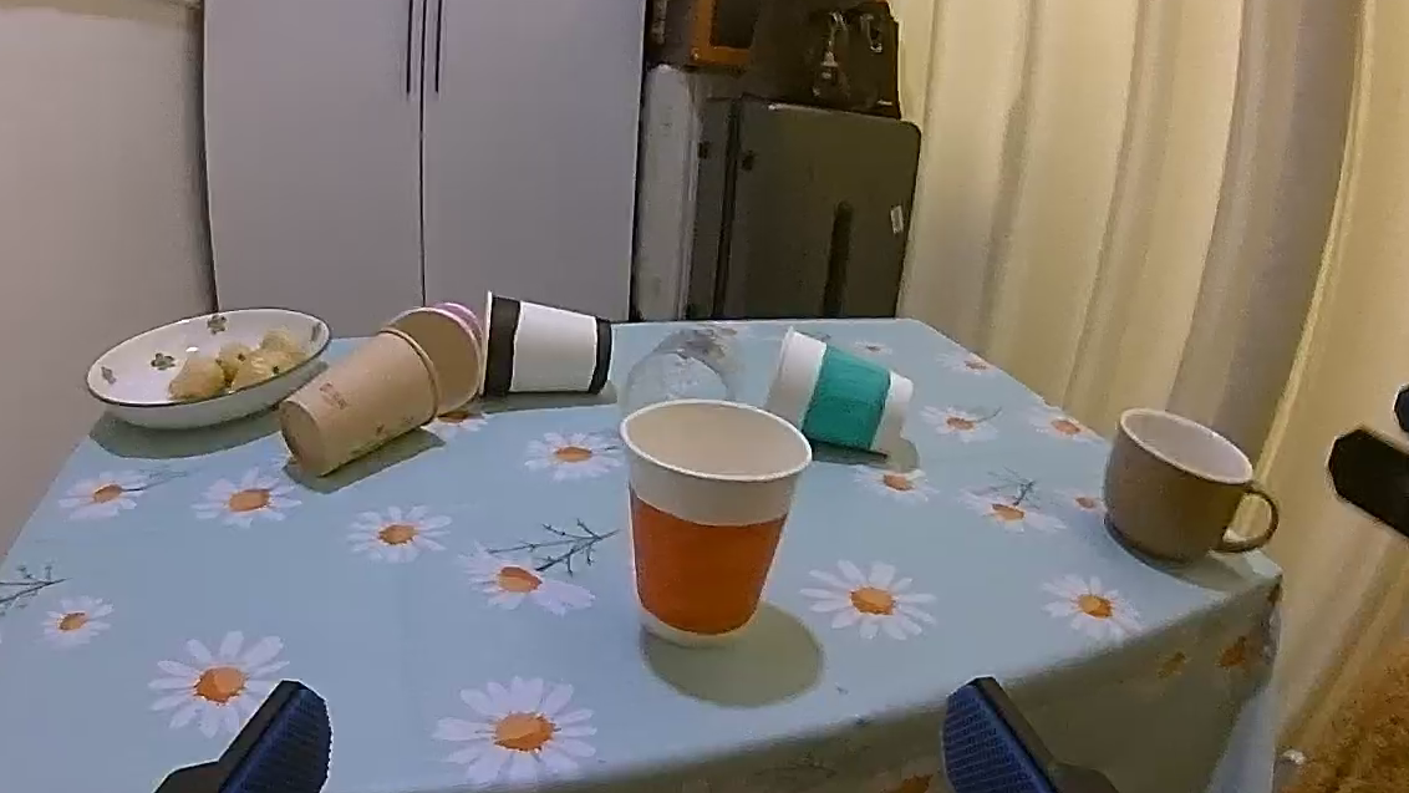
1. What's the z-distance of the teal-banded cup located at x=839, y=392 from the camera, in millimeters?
482
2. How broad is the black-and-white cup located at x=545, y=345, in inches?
3.6
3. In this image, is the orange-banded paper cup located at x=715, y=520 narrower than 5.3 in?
yes
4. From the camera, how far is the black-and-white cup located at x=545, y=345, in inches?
20.9
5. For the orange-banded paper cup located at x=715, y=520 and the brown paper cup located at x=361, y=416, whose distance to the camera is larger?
brown paper cup
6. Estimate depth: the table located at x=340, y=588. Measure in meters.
0.349
